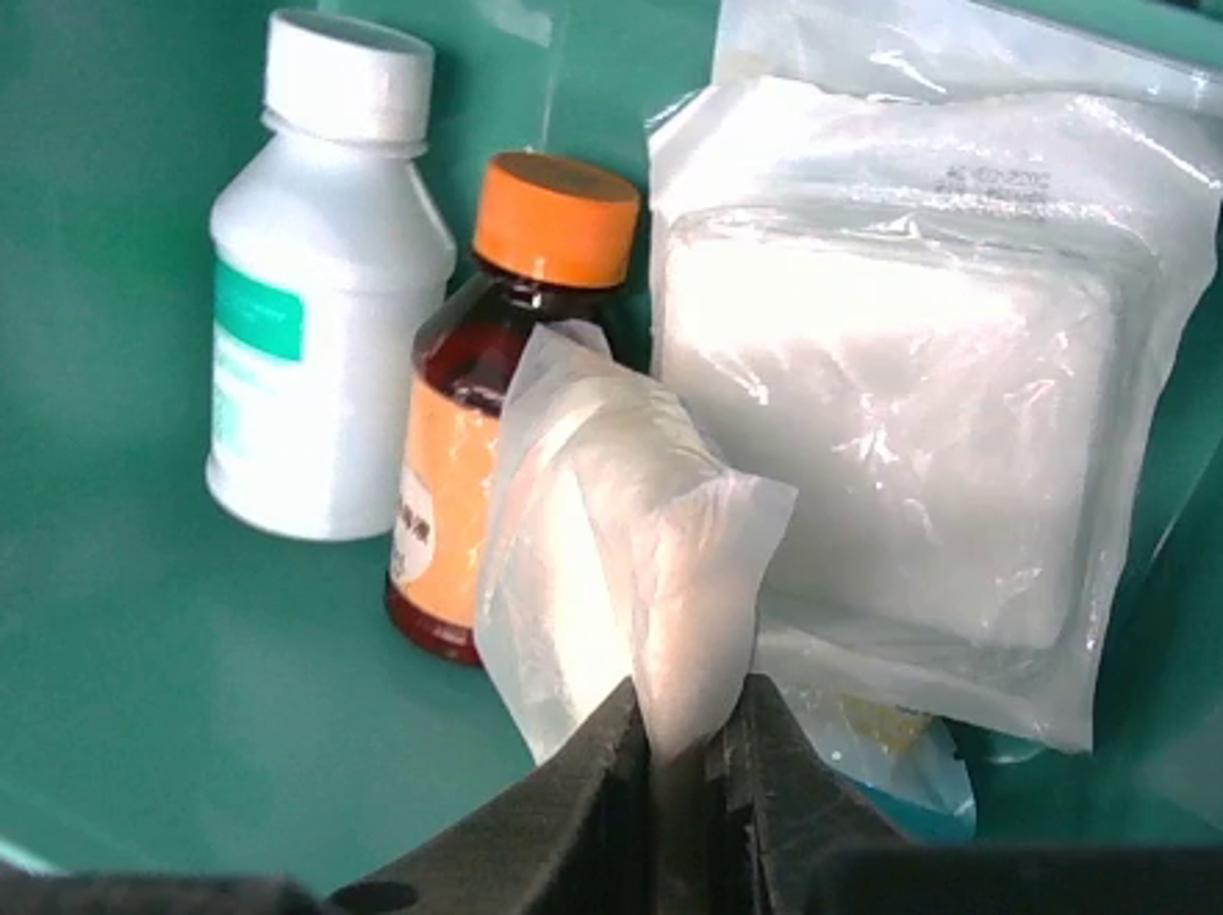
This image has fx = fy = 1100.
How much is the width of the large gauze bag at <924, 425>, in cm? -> Approximately 7.8cm.
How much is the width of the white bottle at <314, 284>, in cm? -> Approximately 4.2cm.
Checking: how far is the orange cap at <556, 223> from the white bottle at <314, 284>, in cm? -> Just about 4.9cm.
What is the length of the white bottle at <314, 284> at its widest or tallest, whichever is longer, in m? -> 0.101m end to end.
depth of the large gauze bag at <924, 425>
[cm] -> Roughly 16.6cm from the viewpoint.
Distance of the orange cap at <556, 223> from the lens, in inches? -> I'd estimate 7.5in.
